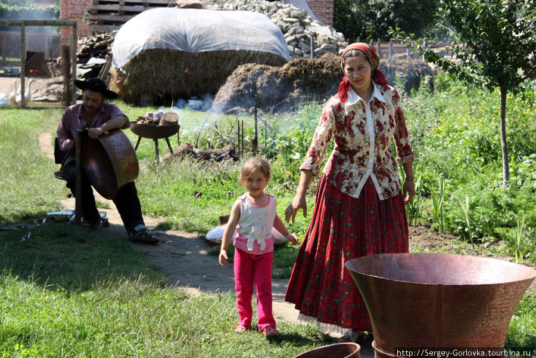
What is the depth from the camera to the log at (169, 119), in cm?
975.8
